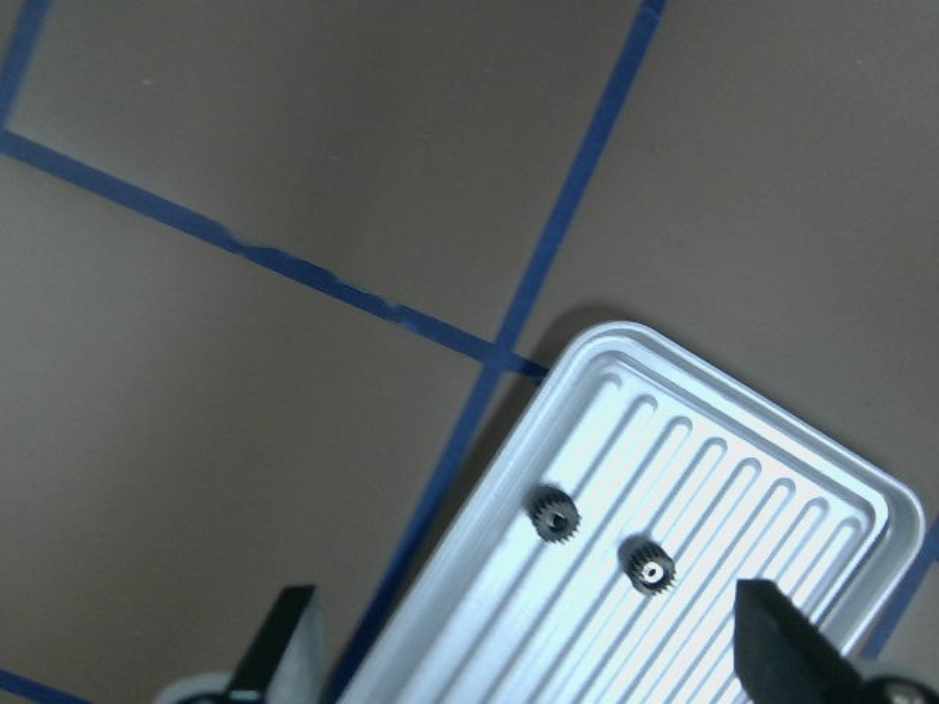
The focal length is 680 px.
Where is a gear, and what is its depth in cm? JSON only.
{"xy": [555, 517], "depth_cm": 31.8}
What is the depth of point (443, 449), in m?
0.319
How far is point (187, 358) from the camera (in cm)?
30.8
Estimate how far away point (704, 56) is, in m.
0.298
